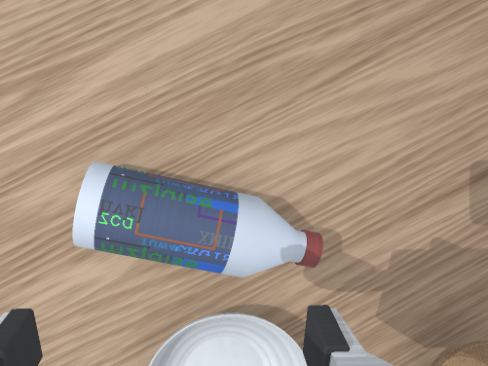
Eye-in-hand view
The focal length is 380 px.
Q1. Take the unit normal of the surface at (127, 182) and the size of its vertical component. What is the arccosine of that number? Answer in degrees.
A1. 47

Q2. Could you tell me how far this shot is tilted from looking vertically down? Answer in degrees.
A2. 11

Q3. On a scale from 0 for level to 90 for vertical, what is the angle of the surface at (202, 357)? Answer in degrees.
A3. 0

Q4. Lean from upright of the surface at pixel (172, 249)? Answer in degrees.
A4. 60

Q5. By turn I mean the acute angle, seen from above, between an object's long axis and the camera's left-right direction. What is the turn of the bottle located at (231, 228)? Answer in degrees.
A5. 13

